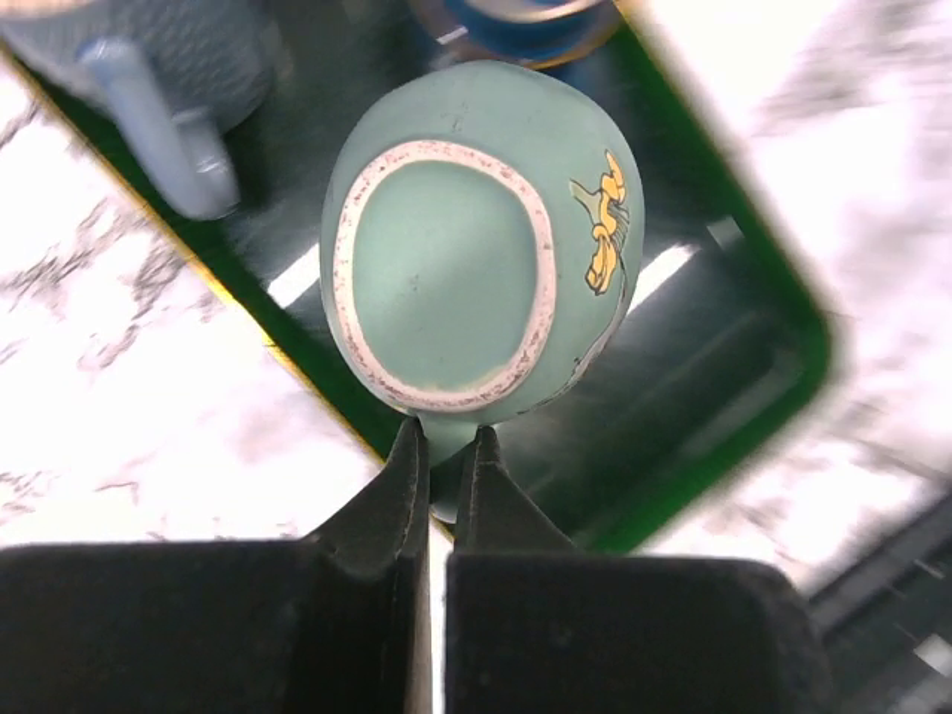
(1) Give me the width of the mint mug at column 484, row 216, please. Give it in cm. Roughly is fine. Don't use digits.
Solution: Seven centimetres.
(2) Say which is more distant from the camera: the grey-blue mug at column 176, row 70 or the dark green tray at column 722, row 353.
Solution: The dark green tray.
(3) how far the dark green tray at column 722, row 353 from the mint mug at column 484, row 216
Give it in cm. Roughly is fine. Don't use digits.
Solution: Nineteen centimetres.
